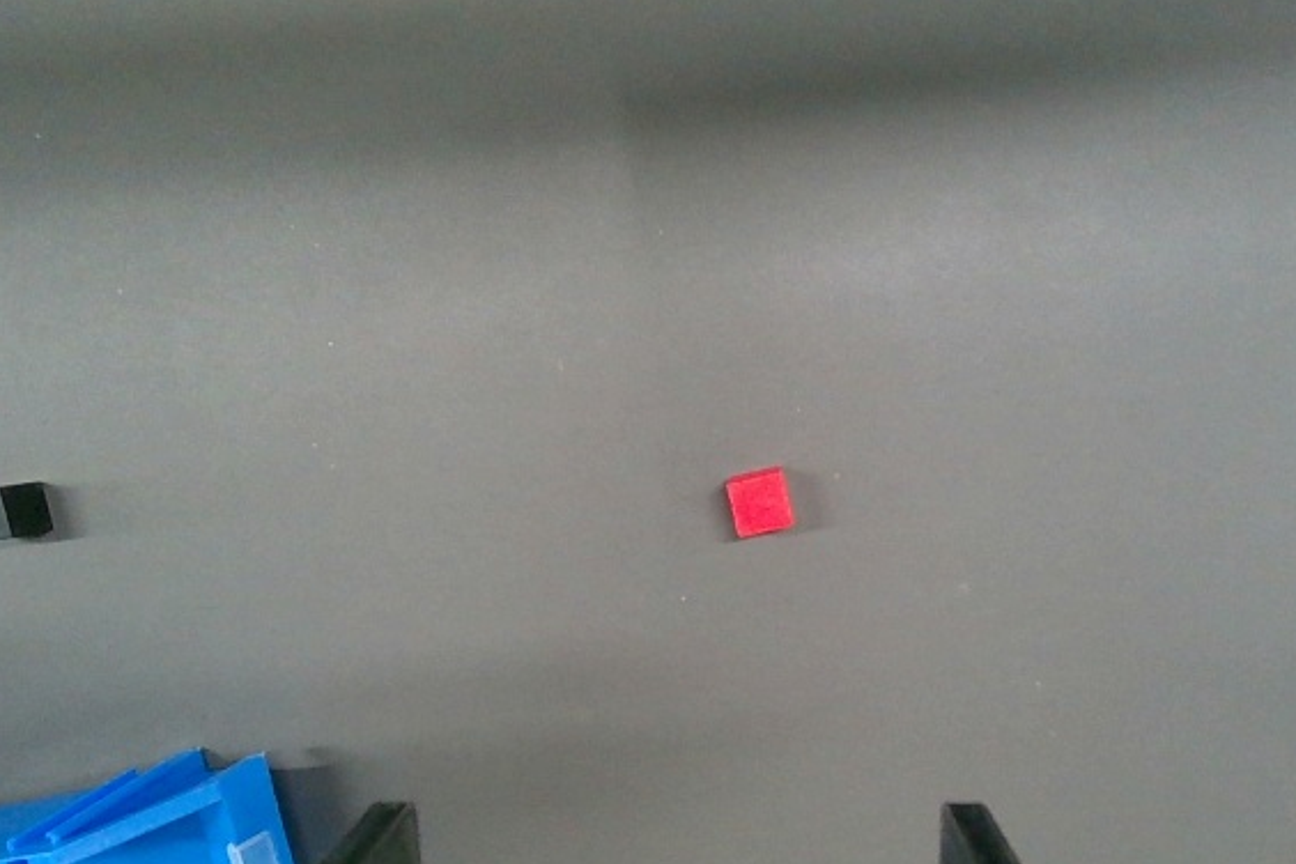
Edge to edge, the red cube at (761, 504) spans 43 millimeters.
Measured in 3D, the distance from the black cube at (17, 511) to the red cube at (761, 504) is 499 millimeters.
